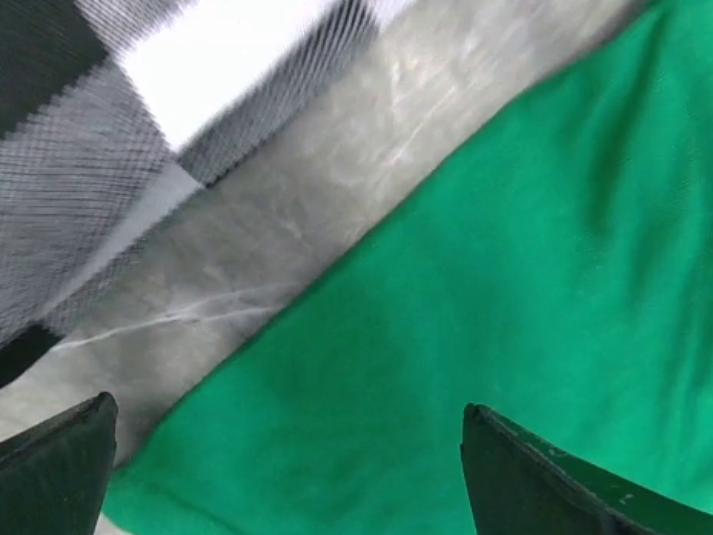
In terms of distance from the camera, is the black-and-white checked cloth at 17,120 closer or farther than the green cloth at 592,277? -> Closer
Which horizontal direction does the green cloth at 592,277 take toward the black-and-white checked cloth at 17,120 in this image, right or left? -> Left
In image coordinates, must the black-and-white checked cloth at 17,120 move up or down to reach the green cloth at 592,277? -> Down
